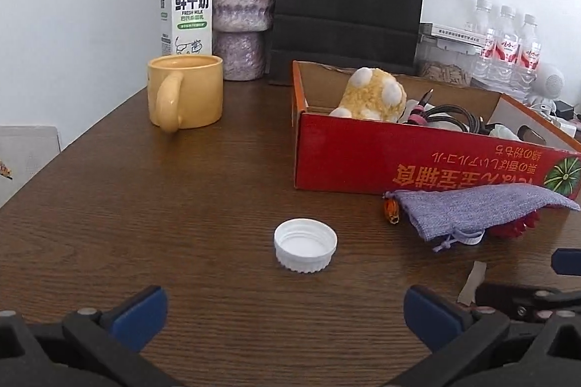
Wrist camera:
If the white cap at (305, 245) stays put and the yellow mug is nudged so they separate, which way is the yellow mug nudged, right or left, as the camera sees it?
left
To nest the yellow mug onto the white cap at (305, 245), which horizontal direction must the yellow mug move as the camera sees it: left or right?
right
If I push the milk carton at (186, 3) from its left side, will it move away from the centre or toward the centre of the photo?
toward the centre
Switching sharp focus from the yellow mug to the white cap at (305, 245), should the focus distance move farther or nearer?
nearer
In a horizontally flipped, selfie-style version of this photo, is the milk carton at (186, 3) on the right or left?
right
If you scatter-plot the objects' pixel coordinates on matplotlib's default y-up axes without inverting them, which of the white cap at (305, 245) or the yellow mug is plotted lower?
the yellow mug
